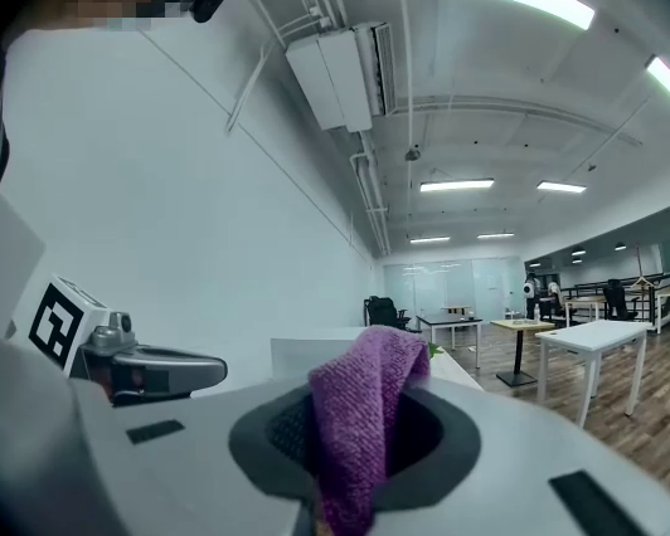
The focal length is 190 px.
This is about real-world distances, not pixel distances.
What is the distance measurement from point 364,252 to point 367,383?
14.258 ft

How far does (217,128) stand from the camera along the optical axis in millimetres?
771

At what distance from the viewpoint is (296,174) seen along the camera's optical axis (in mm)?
1592

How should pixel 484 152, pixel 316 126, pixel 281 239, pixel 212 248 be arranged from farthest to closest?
pixel 484 152 > pixel 316 126 > pixel 281 239 > pixel 212 248

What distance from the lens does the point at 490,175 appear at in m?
3.033

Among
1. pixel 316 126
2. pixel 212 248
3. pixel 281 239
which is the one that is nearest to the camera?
pixel 212 248

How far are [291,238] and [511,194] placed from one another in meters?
5.343

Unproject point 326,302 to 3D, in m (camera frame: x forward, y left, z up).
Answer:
(2.060, 0.093, -0.379)

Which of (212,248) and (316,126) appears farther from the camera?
(316,126)

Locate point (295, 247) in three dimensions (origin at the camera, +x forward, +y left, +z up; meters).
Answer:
(1.523, 0.320, 0.168)

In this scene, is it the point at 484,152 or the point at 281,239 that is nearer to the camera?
the point at 281,239

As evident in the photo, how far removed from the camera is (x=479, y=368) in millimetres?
2088

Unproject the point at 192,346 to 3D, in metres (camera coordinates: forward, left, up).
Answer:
(0.628, 0.567, -0.298)

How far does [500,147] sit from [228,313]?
170.05 inches

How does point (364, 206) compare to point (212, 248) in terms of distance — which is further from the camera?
point (364, 206)

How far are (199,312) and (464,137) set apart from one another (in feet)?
12.638

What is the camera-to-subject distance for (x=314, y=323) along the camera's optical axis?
1.730 metres

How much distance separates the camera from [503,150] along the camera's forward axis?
90.44 inches

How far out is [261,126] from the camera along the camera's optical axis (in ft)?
3.650

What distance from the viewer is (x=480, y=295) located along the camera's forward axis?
442.8 cm

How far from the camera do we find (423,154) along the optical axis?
2.890 meters

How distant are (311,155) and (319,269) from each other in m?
1.239

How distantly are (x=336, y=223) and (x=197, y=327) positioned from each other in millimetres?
2196
